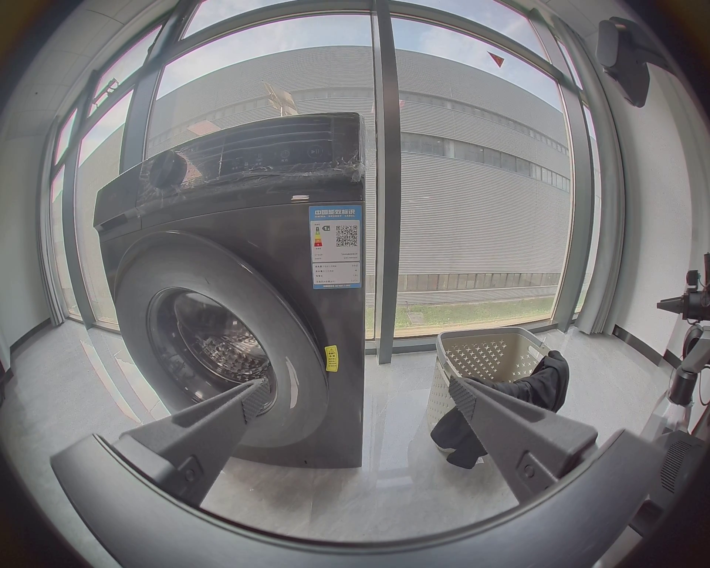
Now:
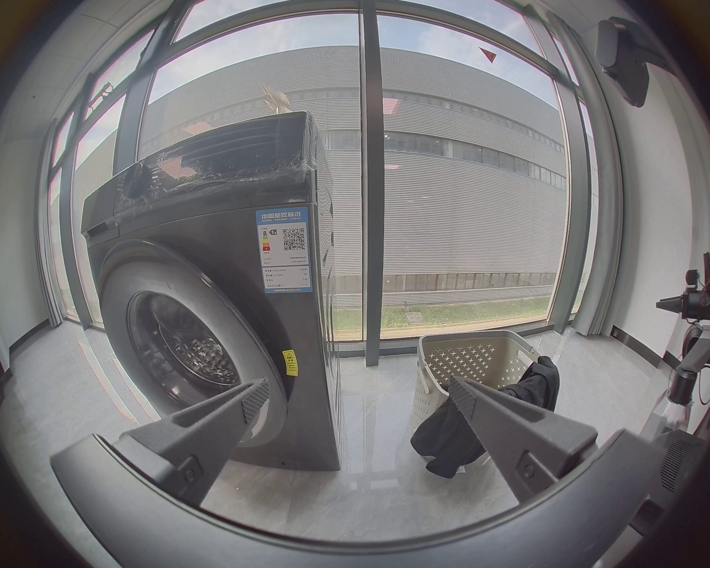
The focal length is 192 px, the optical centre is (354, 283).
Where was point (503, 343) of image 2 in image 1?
[515, 339]
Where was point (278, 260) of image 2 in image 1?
[329, 256]
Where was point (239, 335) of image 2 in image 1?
[287, 331]
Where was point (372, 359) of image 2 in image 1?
[385, 357]
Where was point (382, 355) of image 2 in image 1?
[395, 353]
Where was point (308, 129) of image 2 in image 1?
[362, 130]
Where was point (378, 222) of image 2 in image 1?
[394, 222]
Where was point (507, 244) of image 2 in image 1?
[514, 245]
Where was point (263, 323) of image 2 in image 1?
[307, 319]
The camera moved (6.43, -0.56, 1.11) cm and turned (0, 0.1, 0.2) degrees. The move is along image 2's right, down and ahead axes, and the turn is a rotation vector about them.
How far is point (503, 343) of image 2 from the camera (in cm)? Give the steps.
Same point in image 1: (515, 339)
Lens distortion: too large to triangulate
Depth by eye ≈ 55.6 cm
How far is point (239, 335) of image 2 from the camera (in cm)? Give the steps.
Same point in image 1: (287, 331)
Lens distortion: too large to triangulate
Depth by eye ≈ 22.2 cm
